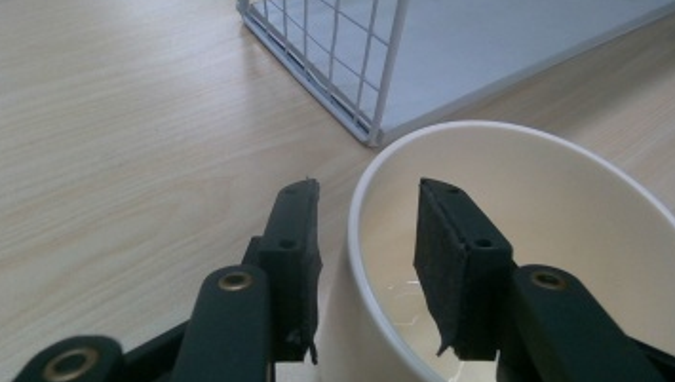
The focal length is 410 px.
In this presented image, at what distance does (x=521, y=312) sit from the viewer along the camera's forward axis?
66 millimetres

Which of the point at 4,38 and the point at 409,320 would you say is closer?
the point at 409,320

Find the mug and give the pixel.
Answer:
[535, 179]

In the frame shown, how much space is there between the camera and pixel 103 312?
16.2 centimetres

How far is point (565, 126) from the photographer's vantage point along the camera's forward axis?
268 mm

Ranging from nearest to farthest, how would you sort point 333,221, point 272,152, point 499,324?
point 499,324, point 333,221, point 272,152

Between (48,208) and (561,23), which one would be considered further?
(561,23)

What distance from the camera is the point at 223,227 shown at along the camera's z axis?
0.193 m

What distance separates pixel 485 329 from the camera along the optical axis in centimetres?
7.8

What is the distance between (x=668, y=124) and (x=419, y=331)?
0.790 ft

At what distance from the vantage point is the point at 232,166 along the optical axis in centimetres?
21.7

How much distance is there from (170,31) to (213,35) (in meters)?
0.031

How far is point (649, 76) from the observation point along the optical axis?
0.315 meters

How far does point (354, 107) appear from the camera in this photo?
234 mm

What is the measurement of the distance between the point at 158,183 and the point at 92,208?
0.032m

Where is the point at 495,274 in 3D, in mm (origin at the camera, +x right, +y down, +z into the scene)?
(28, 15, 74)

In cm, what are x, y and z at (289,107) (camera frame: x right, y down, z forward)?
(-2.9, -5.1, 25.1)

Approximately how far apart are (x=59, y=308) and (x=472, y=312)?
162 mm
